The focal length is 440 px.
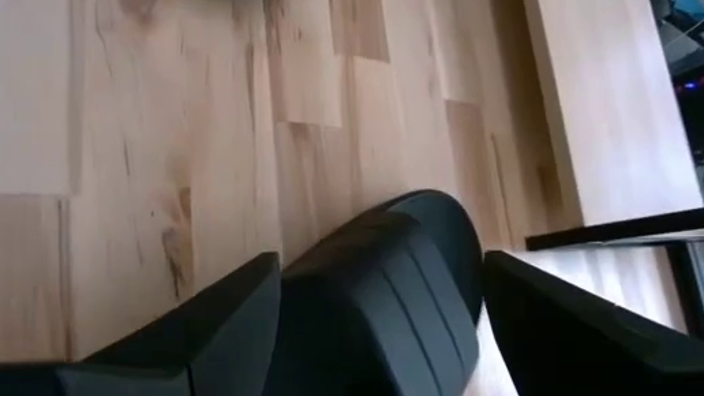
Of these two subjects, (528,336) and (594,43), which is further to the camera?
(594,43)

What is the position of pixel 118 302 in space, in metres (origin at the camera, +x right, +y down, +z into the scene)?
(-0.096, 0.043, 0.179)

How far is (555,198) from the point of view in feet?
1.179

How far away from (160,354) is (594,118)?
0.354 meters

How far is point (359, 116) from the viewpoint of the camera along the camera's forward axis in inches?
10.58

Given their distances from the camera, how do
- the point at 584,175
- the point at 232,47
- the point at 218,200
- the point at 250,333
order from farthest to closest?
the point at 584,175 > the point at 232,47 > the point at 218,200 > the point at 250,333

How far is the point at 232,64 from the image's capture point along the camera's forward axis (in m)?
0.231

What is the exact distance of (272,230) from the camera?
22.2 cm

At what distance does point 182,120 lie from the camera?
21.0 cm

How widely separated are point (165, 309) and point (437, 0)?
284mm

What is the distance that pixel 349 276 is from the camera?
0.173m

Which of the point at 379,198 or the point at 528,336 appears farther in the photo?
the point at 379,198

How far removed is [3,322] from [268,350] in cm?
12.7

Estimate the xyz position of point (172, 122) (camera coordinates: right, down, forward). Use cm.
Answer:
(-8.5, -3.6, 20.7)

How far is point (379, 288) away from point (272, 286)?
0.088 m

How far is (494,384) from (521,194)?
13.8 centimetres

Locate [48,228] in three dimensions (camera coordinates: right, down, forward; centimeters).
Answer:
(-12.0, 1.2, 17.1)

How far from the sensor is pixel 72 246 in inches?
6.87

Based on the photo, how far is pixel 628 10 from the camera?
0.415 metres

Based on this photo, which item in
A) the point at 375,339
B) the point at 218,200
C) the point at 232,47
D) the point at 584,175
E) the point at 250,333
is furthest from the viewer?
the point at 584,175

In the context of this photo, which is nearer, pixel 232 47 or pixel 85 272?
pixel 85 272

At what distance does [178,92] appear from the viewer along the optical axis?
21.2 centimetres

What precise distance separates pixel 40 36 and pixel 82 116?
0.038 metres
